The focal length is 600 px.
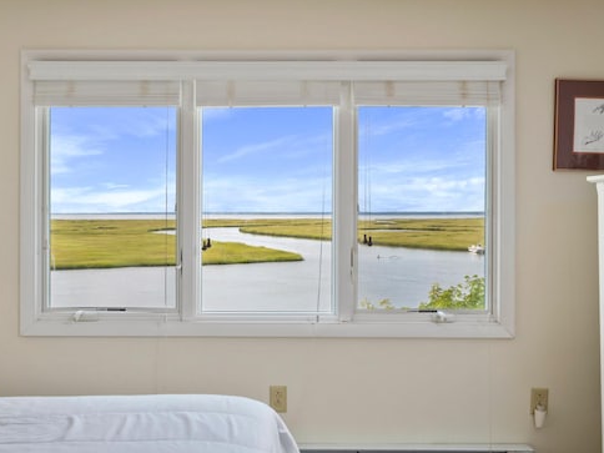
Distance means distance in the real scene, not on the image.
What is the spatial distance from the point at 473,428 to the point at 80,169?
7.65 ft

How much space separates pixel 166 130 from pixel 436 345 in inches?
67.1

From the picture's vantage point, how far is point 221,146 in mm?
3003

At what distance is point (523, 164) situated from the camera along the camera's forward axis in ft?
9.83

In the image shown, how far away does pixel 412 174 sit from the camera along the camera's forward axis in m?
3.05

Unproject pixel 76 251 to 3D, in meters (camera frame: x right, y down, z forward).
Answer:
(-1.15, 0.13, 2.99)

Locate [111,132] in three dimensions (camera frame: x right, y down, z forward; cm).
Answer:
(-96, -47, 296)

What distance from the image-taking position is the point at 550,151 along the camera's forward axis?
3001mm

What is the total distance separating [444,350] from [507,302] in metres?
0.38

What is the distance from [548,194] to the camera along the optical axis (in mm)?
3006

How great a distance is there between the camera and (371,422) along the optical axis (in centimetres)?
297

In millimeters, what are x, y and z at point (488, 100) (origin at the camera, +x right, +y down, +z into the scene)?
(906, -615, 2976)

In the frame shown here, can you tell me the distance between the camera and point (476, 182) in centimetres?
307

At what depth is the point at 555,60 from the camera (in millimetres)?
2996

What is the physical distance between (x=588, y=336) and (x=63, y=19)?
3.01m

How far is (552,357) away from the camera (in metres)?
3.01

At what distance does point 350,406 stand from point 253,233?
97cm

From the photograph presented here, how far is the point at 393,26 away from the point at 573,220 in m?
1.29
